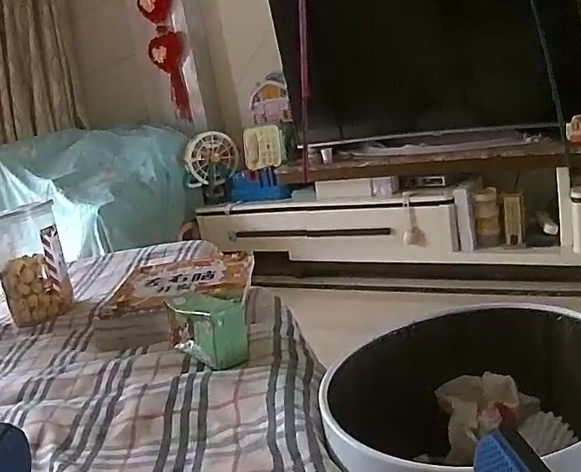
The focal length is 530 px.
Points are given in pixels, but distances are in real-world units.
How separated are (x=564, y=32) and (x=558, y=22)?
3.6 centimetres

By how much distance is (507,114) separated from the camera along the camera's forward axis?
1.661m

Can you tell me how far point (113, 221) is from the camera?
6.519 ft

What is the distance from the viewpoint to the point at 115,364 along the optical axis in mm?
431

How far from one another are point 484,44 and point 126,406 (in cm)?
167.6

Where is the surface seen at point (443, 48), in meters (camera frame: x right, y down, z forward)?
(0.535, -0.651, 1.713)

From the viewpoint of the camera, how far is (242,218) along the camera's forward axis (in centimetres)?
215.3

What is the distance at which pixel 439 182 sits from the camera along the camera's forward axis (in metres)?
1.817

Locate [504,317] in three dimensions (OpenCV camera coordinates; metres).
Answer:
(0.159, 0.058, 0.370)

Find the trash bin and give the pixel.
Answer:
(480, 423)

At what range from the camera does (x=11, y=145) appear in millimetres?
2351

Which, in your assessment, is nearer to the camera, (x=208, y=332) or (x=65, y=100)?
(x=208, y=332)

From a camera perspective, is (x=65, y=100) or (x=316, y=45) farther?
(x=65, y=100)

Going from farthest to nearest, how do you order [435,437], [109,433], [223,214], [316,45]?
[223,214] → [316,45] → [435,437] → [109,433]

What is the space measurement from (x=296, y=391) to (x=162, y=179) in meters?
1.982

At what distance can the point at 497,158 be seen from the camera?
1.623 metres

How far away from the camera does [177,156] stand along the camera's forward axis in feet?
7.513

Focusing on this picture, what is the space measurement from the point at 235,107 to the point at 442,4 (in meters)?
1.121
